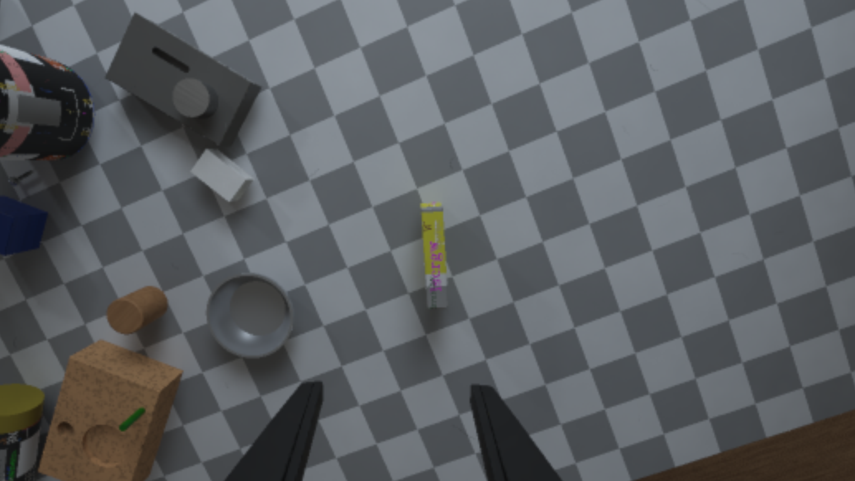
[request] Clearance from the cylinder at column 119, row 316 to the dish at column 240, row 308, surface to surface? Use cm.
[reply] Around 3.9 cm
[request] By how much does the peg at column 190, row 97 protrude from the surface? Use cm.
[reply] Around 1.5 cm
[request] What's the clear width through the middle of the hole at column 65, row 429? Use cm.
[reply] Around 1.3 cm
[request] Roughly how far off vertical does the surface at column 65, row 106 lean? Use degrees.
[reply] Around 0 deg
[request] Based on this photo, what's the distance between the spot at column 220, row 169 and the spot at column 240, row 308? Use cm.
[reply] Around 11.0 cm
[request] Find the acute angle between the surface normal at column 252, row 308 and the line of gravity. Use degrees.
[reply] Around 0 deg
